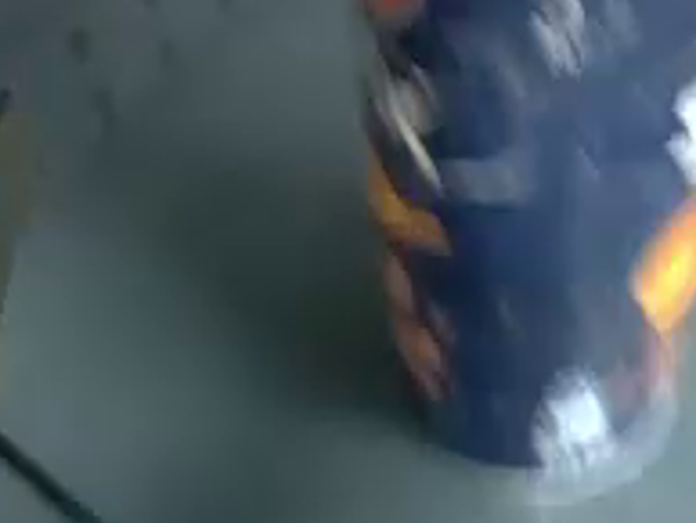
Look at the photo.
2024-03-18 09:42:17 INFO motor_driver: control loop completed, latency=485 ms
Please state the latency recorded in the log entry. 485 ms
Work out how far the spot at <636, 131> is from the camera's viewpoint. I need it in cm. Just the number. 16.2
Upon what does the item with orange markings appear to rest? A plain grey surface
please estimate depth for the can at <575, 77>
I need it in cm. Just the number. 15.1
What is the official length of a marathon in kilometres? A marathon is officially 42.195 kilometres long.
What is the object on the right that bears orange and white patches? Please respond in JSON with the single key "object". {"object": "dark blue cylindrical container"}
Guess how far the spot at <164, 63> is from the lens. I need it in cm. Just the number. 35.9
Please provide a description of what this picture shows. The picture is a blurred close view of a dark blue, rounded container with orange and white markings, standing on a grey surface.
